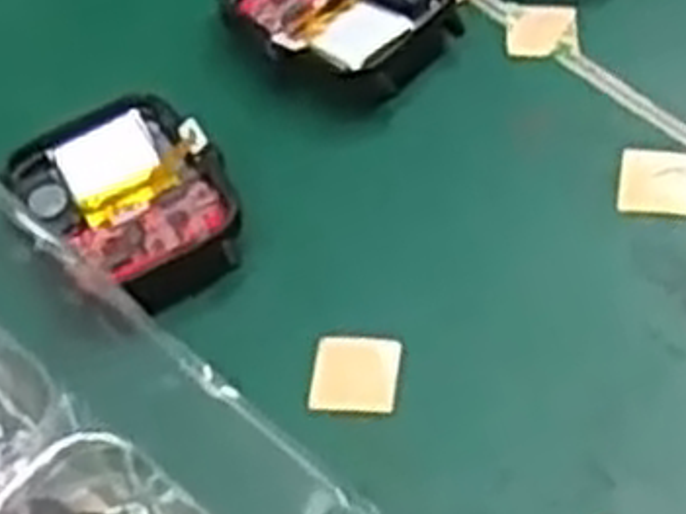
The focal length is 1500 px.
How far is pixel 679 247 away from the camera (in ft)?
0.935

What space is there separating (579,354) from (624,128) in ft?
0.179

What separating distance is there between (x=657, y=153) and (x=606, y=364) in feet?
0.164

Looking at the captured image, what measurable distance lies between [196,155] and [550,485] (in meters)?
0.095

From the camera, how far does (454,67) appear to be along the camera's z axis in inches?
12.41

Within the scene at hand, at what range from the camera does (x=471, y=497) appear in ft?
0.849

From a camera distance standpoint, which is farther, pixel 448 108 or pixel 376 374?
pixel 448 108

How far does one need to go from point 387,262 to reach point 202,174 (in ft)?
0.133

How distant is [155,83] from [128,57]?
0.010 meters

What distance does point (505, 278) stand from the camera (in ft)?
0.934

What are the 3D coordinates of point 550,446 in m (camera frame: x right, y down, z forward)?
(0.037, 0.033, 0.264)

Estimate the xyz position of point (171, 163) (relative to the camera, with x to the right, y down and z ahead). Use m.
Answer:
(-0.034, -0.019, 0.300)

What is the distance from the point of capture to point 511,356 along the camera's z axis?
0.275m

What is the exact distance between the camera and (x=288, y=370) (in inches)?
10.92

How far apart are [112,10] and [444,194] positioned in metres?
0.088

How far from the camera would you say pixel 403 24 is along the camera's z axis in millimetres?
315

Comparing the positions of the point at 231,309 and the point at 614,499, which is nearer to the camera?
the point at 614,499

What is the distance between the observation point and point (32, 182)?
299 millimetres

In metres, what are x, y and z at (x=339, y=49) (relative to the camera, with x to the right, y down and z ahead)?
(-0.001, -0.043, 0.310)

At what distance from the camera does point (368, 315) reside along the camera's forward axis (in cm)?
28.4

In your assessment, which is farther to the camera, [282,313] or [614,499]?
[282,313]
